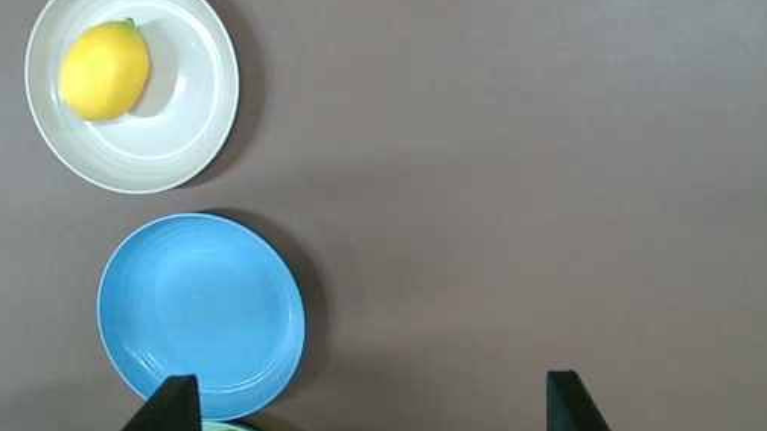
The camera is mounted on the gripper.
Prompt: If the gripper was sweeping rightward in the camera view to line up with the lemon and stopped now, which describes its error, overshot or stopped short?
Response: overshot

Prompt: Would it be wrong to say the gripper is to the right of the lemon in the wrist camera image?
Response: no

